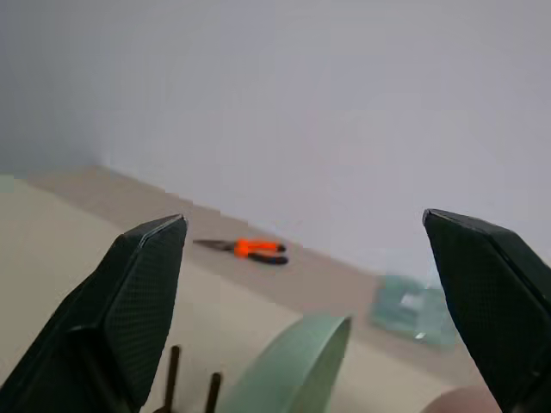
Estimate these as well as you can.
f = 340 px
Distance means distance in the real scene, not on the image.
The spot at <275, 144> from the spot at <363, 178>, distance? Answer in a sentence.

The actual distance between the spot at <275, 144> and the spot at <363, 178> is close to 17.1 cm.

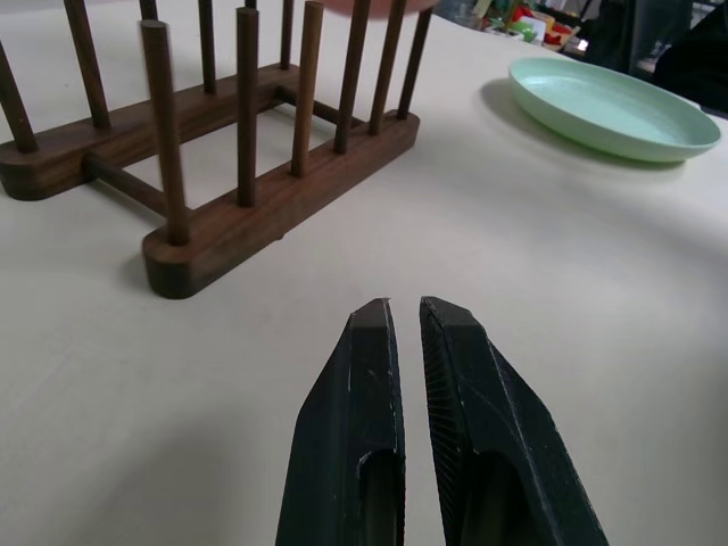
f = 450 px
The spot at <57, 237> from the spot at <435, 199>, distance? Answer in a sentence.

The actual distance between the spot at <57, 237> and the spot at <435, 199> is close to 19.3 cm.

